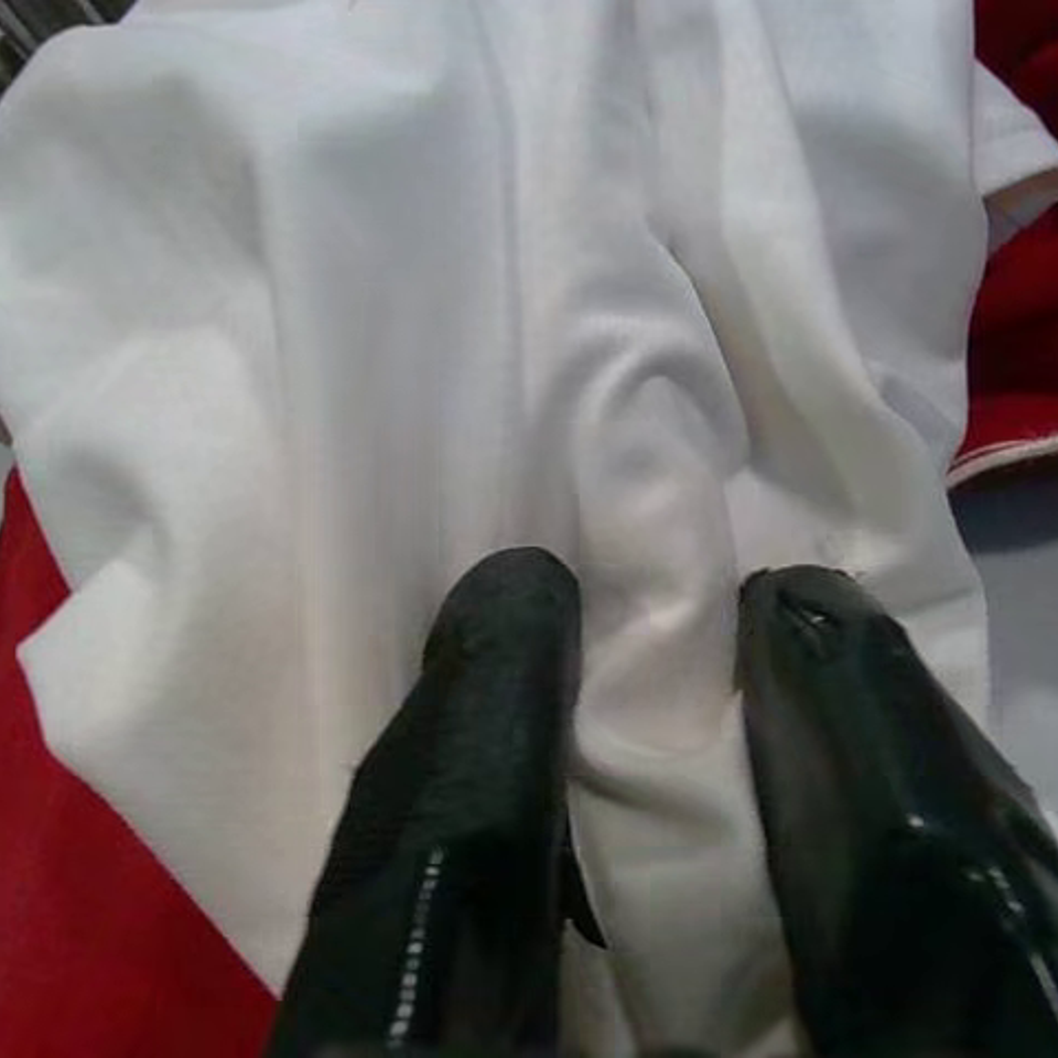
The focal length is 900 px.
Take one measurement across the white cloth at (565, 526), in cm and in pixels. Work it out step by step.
True span ≈ 11.3 cm
Edges: (42, 526), (953, 526)
Apparent span = 953 - 42 = 911 px
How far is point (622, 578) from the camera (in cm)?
10.0
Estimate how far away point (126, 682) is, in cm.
8.8
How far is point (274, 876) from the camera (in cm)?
8.5
